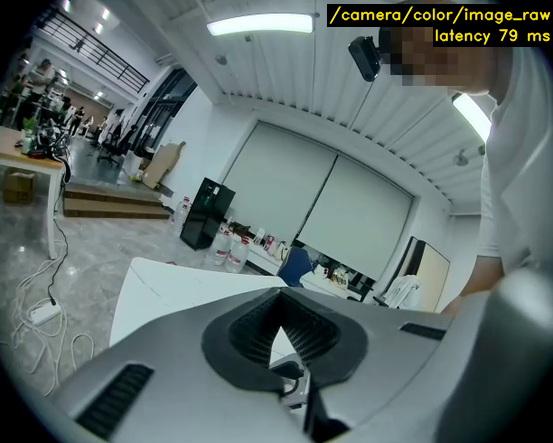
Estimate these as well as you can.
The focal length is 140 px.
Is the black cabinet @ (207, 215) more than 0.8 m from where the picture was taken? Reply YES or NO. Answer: YES.
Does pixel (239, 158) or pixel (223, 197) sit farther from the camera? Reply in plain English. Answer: Probably pixel (239, 158).
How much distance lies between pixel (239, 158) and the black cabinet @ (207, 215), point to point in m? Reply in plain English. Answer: 1.45 m
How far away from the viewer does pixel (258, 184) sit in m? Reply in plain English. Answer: Pixel (258, 184) sits about 2.58 m away.
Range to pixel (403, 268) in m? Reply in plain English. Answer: Pixel (403, 268) sits about 1.82 m away.
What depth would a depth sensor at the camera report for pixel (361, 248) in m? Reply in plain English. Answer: Looks like 2.28 m.
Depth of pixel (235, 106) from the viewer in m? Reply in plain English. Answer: Somewhere near 2.44 m.
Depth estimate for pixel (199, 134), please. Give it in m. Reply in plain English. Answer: Close to 2.59 m.
